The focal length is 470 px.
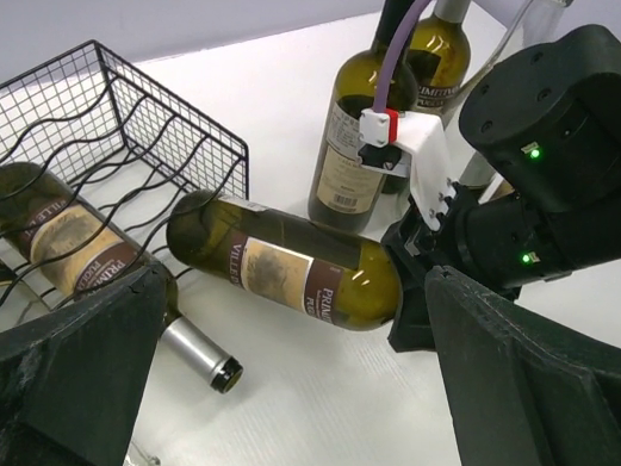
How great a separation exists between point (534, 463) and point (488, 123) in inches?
6.45

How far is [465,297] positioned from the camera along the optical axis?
11.4cm

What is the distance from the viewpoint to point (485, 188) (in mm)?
393

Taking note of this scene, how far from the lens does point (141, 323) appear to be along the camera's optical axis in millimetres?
131

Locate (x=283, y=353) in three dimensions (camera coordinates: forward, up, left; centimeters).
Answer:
(45.1, -11.5, 2.6)

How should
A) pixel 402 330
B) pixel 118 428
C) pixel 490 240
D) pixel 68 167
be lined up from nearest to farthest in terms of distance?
pixel 118 428 → pixel 490 240 → pixel 402 330 → pixel 68 167

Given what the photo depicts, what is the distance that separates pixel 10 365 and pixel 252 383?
37.4 cm

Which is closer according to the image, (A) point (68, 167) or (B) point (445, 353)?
(B) point (445, 353)

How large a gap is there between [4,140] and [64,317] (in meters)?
0.527

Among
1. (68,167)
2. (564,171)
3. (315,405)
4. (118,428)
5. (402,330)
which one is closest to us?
(118,428)

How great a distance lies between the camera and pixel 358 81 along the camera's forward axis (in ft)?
1.232

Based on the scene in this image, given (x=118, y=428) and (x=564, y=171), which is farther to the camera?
(x=564, y=171)

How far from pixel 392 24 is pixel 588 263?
0.212 metres

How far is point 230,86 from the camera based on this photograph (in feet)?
2.148

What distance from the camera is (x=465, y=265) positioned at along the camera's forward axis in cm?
28.2

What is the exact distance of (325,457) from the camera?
0.405 meters

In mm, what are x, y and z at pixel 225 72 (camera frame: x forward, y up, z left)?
(672, 234, 123)

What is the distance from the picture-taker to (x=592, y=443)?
0.063 metres

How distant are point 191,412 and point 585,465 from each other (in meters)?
0.393

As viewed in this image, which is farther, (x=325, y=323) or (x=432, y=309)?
(x=325, y=323)

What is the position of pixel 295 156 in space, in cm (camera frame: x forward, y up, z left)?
(59.5, 9.8, 2.0)

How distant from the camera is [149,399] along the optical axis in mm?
413
